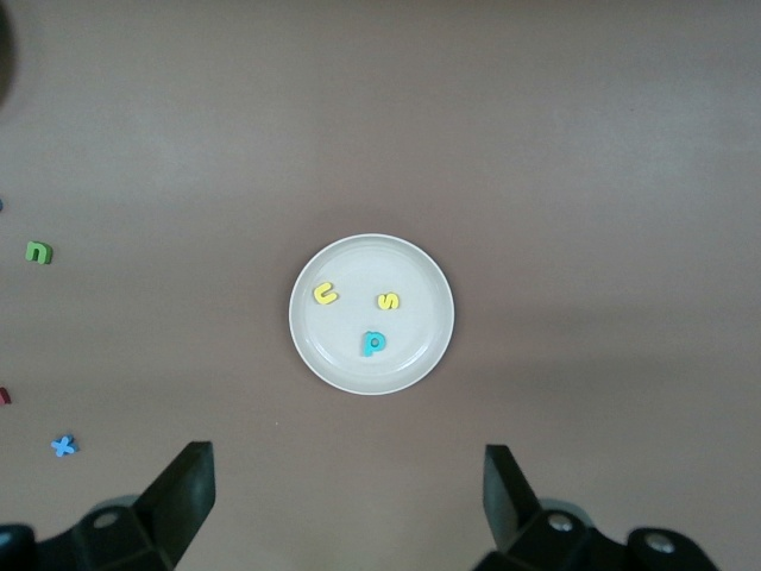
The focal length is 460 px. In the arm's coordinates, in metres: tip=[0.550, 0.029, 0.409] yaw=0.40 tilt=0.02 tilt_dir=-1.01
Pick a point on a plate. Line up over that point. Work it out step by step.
Plate: at (371, 312)
Where the gripper would land: (370, 292)
Error right in the picture ≈ 0.001 m
Error up in the picture ≈ -0.025 m
Picture right, in the arm's axes = (cos(yaw), sin(yaw)) = (cos(0.40), sin(0.40)) = (0.921, 0.389)
Picture up, in the arm's axes = (-sin(yaw), cos(yaw)) = (-0.389, 0.921)
Move = error right * picture right + error up * picture up = 0.001 * (0.921, 0.389) + (-0.025) * (-0.389, 0.921) = (0.011, -0.023) m
New position = tip + move = (0.550, 0.029) + (0.011, -0.023) = (0.561, 0.006) m
Distance to move = sqrt(0.011^2 + (-0.023)^2) = 0.025 m
Lined up before moving (within 0.02 m)? 0.025 >= 0.02, so no
